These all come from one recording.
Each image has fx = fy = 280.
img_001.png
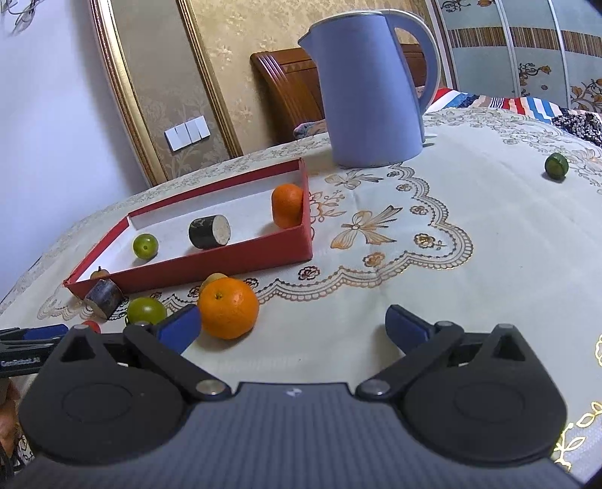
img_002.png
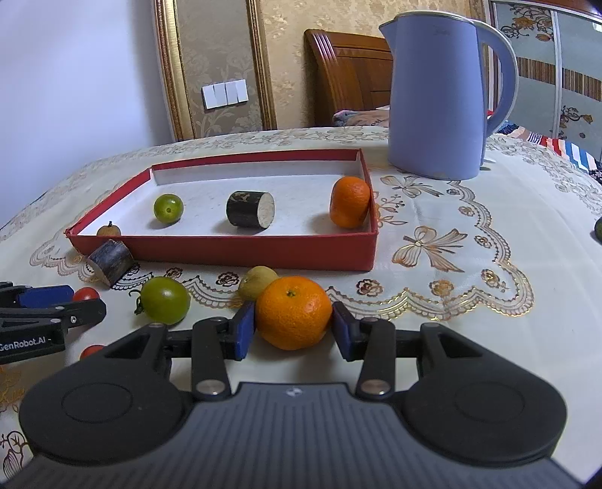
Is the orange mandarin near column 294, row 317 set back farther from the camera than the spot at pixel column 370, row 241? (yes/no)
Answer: No
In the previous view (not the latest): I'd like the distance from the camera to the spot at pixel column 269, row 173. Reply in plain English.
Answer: 15.5 inches.
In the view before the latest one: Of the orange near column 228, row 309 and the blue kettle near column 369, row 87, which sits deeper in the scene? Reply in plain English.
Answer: The blue kettle, it's more distant.
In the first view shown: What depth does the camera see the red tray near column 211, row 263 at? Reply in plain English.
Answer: Approximately 9.6 inches.
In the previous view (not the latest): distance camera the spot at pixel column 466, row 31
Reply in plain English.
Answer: 83.7 inches or so.
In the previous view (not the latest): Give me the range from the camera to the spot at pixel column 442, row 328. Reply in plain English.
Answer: Looks like 3.2 inches.
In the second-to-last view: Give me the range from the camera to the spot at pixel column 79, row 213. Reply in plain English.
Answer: About 34.6 inches from the camera.
